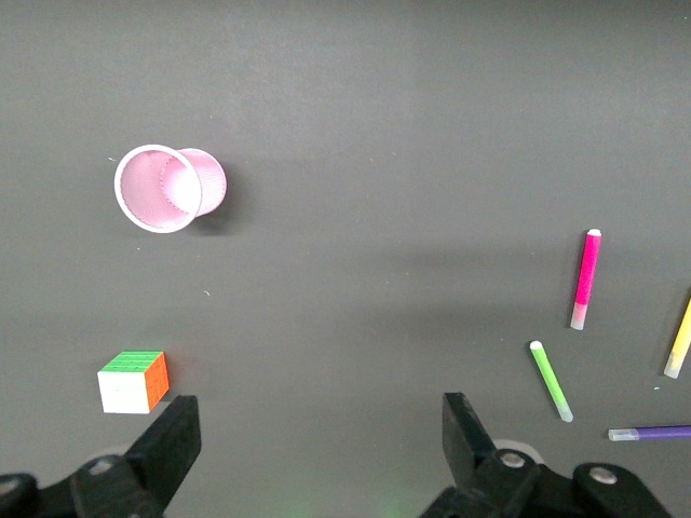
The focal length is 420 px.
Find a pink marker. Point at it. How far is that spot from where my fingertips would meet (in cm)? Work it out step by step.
Where the fingertips would meet: at (322, 421), depth ≈ 16.4 cm
Pink marker: at (591, 250), depth ≈ 51.6 cm
Forward = object depth - fingertip depth = 51.6 - 16.4 = 35.2 cm
Right of the fingertips ≈ 31.1 cm
Down from the fingertips ≈ -7.8 cm
Total distance = sqrt(forward^2 + right^2 + down^2) = sqrt(35.2^2 + 31.1^2 + (-7.8)^2) = 47.6 cm
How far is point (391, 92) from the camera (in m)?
0.485
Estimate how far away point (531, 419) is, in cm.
59.4
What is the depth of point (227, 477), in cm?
64.0
